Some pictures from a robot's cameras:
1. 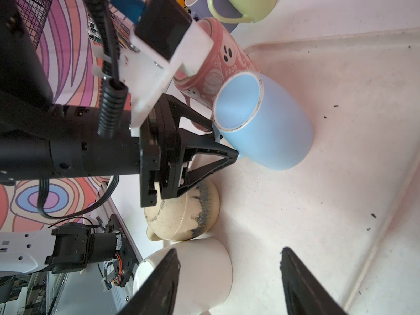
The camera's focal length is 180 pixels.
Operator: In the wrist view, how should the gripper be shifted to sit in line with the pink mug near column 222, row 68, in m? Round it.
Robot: I'd say 0.00 m to the left and 0.08 m up.
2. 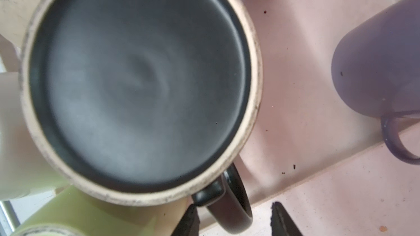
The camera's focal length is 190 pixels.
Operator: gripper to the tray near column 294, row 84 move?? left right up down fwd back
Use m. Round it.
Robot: The tray near column 294, row 84 is 0.07 m to the right, 0.02 m up and 0.12 m forward.
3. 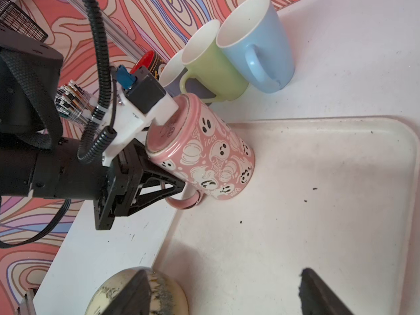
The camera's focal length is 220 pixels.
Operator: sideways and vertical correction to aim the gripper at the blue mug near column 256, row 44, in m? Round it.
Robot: Shift it 0.05 m to the right and 0.08 m up.
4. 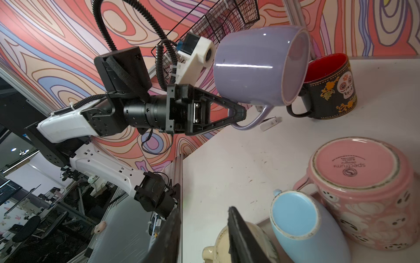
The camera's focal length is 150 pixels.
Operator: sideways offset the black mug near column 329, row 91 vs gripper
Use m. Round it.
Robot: Around 0.29 m to the right.
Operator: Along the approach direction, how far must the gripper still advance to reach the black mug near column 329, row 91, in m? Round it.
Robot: 0.27 m along the approach axis.
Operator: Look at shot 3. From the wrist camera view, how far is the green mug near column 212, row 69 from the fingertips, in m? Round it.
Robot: My estimate: 0.30 m.
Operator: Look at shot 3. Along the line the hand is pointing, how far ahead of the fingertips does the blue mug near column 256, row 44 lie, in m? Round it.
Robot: About 0.23 m, forward only.
